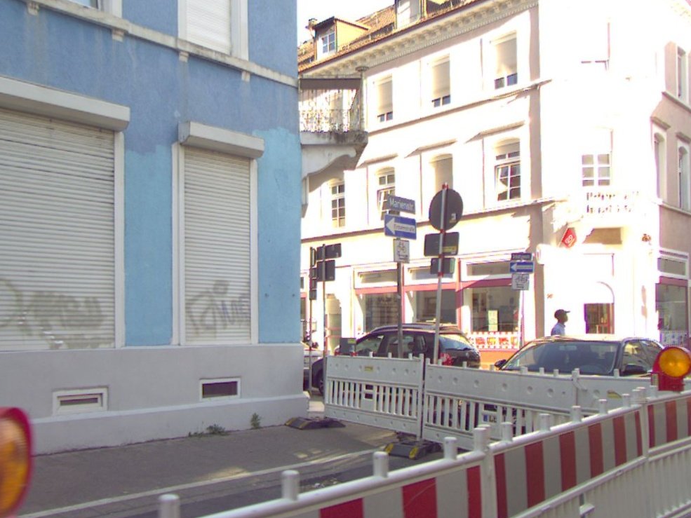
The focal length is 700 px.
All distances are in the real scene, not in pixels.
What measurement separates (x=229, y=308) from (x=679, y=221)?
768 inches

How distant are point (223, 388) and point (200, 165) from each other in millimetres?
3037

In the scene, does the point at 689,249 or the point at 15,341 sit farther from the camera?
the point at 689,249

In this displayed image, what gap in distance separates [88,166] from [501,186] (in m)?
17.9

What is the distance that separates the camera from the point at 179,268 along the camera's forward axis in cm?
904

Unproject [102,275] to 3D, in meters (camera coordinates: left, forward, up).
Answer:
(2.93, 8.10, -0.18)

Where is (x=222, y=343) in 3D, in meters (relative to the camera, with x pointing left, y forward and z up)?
(1.70, 9.45, -1.12)

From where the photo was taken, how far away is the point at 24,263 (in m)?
7.33

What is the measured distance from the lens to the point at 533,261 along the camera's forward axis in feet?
66.5

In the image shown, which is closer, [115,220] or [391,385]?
[115,220]

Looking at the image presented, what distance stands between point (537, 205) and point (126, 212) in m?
16.8

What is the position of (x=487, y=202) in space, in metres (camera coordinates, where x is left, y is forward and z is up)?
(-4.43, 24.03, 1.71)

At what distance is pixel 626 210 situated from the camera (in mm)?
21951

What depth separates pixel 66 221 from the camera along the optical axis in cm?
779

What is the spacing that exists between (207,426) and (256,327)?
162 centimetres

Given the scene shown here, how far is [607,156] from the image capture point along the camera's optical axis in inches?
1053

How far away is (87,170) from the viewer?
8.05m

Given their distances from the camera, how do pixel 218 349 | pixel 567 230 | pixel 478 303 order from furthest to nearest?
pixel 478 303 > pixel 567 230 > pixel 218 349

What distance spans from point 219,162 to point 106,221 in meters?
2.05

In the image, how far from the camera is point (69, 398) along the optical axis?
763 centimetres

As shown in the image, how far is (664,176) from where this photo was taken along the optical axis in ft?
80.5

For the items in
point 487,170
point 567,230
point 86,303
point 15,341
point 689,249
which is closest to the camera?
point 15,341
